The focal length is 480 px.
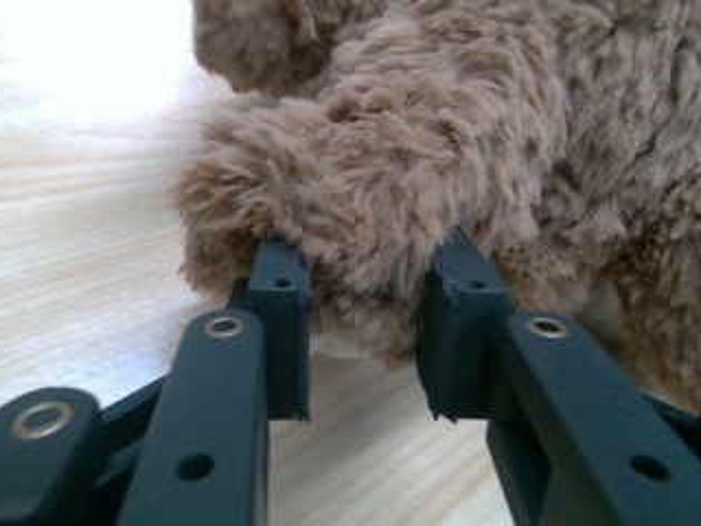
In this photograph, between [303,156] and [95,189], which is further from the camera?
[95,189]

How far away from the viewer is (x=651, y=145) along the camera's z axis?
0.128m

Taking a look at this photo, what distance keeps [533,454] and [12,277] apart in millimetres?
152

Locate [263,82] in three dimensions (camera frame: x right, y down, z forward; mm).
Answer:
(-32, -66, 173)

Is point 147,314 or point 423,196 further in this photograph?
point 147,314

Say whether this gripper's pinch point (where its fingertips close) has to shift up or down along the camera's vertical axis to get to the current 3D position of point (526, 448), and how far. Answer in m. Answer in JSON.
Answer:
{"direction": "down", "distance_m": 0.033}

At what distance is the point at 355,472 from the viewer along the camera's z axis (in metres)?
0.143

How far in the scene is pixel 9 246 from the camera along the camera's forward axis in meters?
0.147

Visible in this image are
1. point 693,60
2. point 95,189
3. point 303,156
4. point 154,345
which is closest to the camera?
point 303,156

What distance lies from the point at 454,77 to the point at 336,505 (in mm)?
118

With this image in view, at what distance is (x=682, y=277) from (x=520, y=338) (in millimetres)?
95

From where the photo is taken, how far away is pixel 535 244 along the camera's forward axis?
133 mm

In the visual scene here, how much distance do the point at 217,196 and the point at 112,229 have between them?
3.38 inches

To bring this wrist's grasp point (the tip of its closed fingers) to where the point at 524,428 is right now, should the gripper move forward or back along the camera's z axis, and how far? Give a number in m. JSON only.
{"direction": "back", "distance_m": 0.034}

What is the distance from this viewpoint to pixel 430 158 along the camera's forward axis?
98 millimetres

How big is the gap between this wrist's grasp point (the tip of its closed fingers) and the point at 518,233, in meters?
0.040

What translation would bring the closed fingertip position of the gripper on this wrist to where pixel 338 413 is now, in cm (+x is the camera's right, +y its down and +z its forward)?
(-0.4, 5.2, 4.3)

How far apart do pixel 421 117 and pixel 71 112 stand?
153 millimetres

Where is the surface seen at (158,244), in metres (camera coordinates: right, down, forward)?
(-0.067, -0.007, 0.164)

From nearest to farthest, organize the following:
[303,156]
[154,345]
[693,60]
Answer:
[303,156], [693,60], [154,345]

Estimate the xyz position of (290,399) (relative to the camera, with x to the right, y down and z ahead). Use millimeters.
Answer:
(-11, 25, 87)

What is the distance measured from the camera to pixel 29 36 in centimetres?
19.8

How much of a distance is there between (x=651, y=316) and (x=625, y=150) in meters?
0.055

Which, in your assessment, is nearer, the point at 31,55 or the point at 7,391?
the point at 7,391

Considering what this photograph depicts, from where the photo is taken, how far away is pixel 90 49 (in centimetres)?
20.5

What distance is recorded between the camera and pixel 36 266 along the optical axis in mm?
147

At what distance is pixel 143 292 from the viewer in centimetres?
15.3
